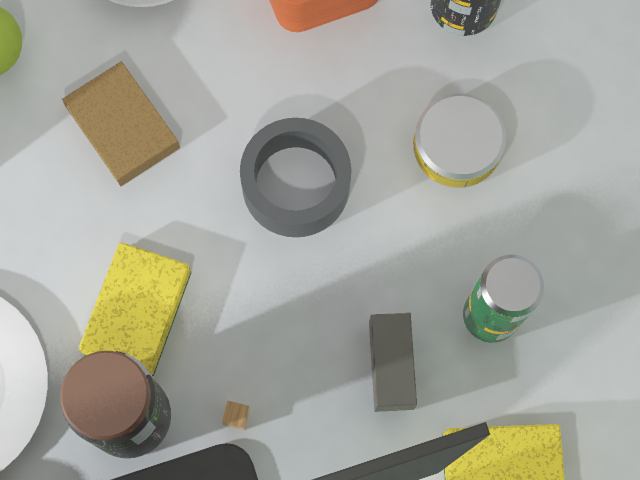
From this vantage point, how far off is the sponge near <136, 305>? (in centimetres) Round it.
118 cm
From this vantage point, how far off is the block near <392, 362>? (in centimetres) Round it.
116 cm
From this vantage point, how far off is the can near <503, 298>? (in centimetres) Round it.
108 cm
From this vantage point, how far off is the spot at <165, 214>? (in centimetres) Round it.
123 cm
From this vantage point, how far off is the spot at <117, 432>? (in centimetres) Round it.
103 cm
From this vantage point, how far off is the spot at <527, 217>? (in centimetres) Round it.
123 cm
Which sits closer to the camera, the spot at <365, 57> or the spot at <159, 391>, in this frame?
The spot at <159, 391>
